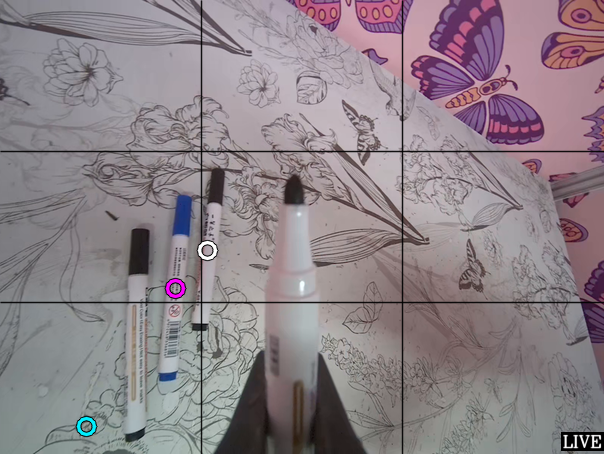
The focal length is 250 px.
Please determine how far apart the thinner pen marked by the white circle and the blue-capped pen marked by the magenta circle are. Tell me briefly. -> Close to 3.7 centimeters.
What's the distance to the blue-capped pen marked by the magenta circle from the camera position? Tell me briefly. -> Close to 20.0 centimeters.
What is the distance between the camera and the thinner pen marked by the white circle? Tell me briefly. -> About 21.9 centimeters from the camera.
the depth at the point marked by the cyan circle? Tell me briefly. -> Around 16.5 centimeters.
